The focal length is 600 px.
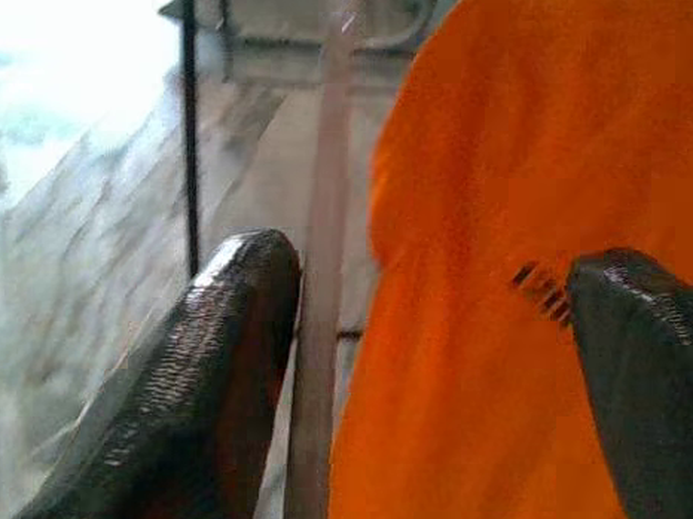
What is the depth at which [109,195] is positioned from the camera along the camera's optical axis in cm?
104.4

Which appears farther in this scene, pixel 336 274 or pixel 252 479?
pixel 336 274

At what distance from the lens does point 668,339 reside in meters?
0.068

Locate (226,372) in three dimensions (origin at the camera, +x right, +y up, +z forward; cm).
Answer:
(-1.3, -1.2, 6.4)

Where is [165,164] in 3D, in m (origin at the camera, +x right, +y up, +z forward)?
(-0.330, 0.173, 1.106)

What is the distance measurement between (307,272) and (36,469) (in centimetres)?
81.4

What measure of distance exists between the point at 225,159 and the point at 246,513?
111.0 centimetres

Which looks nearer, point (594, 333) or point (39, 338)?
point (594, 333)

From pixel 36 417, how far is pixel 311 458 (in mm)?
845

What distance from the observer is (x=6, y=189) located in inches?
40.20

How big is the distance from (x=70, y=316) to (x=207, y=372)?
0.927 metres

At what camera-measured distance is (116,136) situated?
113.1 centimetres

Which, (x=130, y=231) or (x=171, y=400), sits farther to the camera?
(x=130, y=231)

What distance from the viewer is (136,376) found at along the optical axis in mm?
63

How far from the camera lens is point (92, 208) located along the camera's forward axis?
40.22 inches

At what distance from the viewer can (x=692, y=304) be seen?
7.3 cm

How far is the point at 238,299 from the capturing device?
75mm

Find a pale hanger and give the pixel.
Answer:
[323,266]
